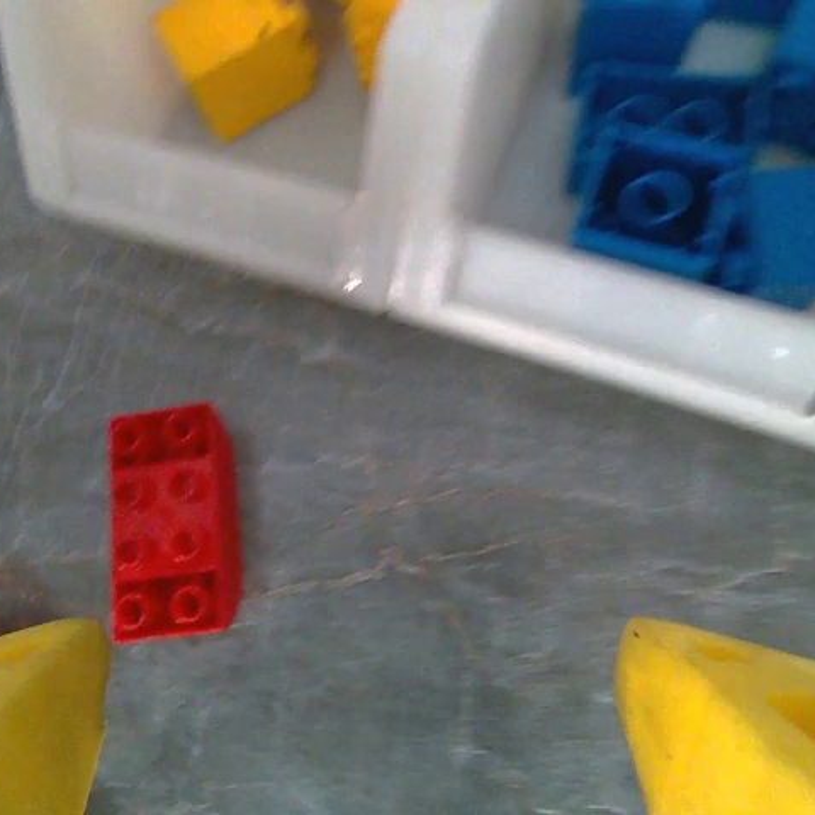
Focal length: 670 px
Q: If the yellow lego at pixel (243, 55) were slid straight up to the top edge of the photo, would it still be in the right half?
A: No
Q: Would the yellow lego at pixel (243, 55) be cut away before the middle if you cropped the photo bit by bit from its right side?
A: No
